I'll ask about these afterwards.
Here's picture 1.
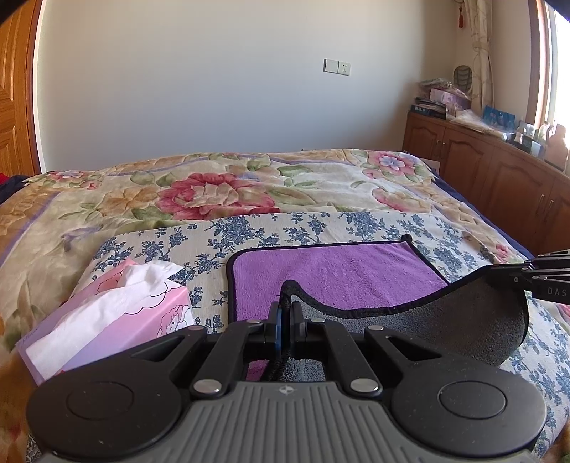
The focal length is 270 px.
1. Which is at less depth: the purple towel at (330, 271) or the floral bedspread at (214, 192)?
That would be the purple towel.
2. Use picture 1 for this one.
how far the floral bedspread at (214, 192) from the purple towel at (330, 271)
Somewhere around 368 mm.
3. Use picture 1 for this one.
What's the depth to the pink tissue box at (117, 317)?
Looks like 146 mm.
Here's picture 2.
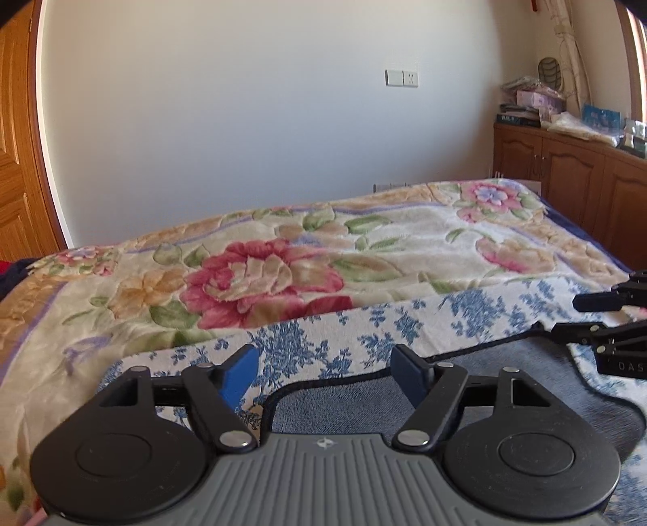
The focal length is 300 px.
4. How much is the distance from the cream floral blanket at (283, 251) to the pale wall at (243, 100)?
Roughly 1004 mm in a straight line.
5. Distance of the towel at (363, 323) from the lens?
320 mm.
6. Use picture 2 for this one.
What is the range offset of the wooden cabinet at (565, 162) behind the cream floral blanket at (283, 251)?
Close to 396 mm.
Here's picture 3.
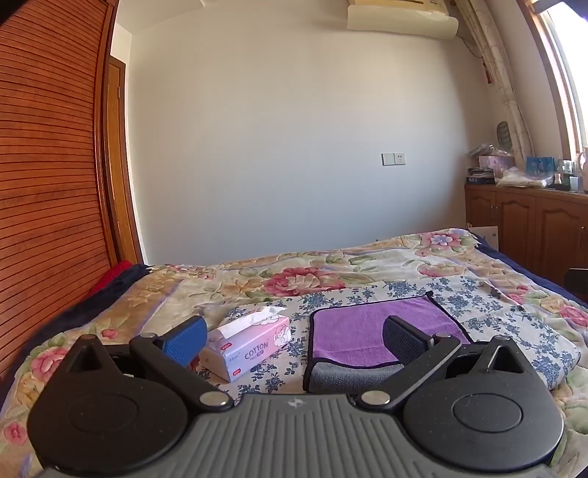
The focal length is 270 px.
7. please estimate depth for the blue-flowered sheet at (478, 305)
504 mm.
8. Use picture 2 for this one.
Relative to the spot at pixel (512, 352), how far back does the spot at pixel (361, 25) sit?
The gap is 779 mm.
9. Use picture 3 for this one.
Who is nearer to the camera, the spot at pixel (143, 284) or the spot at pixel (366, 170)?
The nearer one is the spot at pixel (143, 284).
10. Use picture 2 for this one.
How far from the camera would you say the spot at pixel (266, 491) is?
I'd say 44 mm.
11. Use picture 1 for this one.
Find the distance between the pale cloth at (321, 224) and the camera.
436 mm from the camera.
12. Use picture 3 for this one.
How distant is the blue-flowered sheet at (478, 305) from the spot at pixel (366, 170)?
Around 1415 mm.
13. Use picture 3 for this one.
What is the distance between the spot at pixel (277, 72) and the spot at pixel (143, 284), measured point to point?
It's about 1581 mm.
